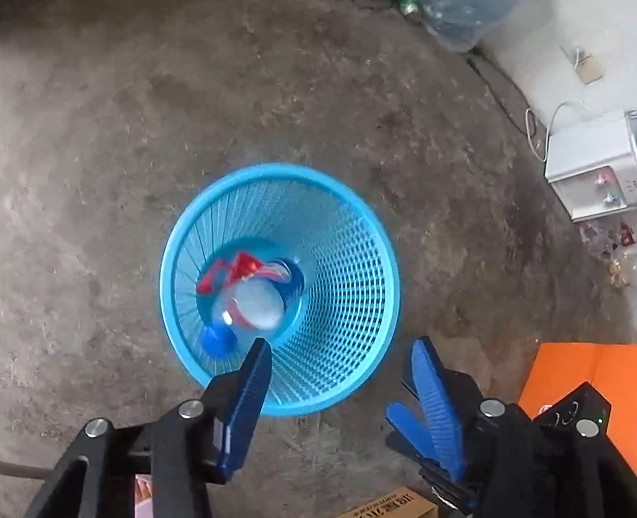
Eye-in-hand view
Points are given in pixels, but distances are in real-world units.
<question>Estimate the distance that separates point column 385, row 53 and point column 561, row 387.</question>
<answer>0.990 m</answer>
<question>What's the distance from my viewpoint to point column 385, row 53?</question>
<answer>0.694 m</answer>
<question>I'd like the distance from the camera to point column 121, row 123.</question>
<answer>0.456 m</answer>
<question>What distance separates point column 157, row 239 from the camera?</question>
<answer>0.467 m</answer>
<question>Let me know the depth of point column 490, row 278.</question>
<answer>0.736 m</answer>
